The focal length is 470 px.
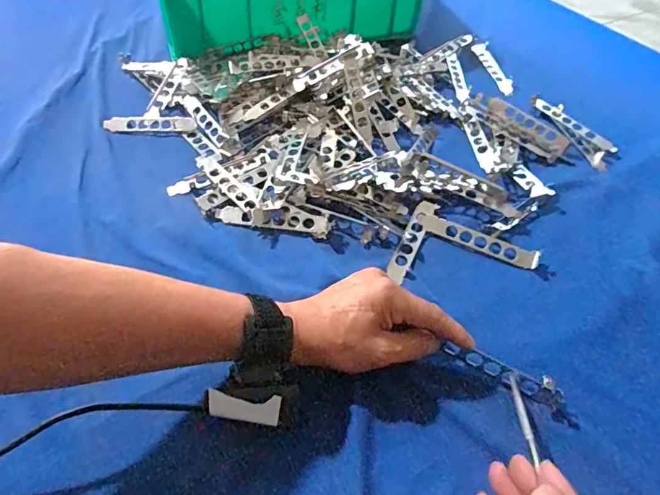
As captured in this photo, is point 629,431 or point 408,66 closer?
point 629,431

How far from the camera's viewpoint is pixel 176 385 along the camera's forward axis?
39.9 centimetres

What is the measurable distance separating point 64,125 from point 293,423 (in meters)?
0.47

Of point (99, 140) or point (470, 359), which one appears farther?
point (99, 140)

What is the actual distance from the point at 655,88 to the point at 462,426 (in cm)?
61.4

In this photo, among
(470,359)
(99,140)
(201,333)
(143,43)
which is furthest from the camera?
(143,43)

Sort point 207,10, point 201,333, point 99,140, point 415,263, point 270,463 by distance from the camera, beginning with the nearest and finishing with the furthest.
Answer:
point 201,333
point 270,463
point 415,263
point 99,140
point 207,10

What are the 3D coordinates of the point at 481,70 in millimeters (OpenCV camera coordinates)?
(234, -275, 720)

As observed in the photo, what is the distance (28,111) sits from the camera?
1.943ft

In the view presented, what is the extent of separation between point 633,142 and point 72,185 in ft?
2.31

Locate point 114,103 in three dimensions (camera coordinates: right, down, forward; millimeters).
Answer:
(-290, -195, 611)

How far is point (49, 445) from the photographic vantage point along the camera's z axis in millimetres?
360

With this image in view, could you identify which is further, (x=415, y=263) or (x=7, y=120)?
(x=7, y=120)

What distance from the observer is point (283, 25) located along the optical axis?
2.263 feet

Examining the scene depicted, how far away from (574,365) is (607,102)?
444mm

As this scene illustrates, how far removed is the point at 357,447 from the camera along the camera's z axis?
14.58 inches

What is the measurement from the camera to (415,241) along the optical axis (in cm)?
49.8

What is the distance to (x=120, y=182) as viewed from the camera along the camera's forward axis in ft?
1.75

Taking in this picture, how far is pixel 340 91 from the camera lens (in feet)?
2.05

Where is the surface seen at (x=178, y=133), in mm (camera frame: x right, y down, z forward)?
(-194, -146, 584)

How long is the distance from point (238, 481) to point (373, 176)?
325mm

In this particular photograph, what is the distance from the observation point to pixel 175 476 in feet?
1.17

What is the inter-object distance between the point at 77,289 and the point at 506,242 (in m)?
0.40
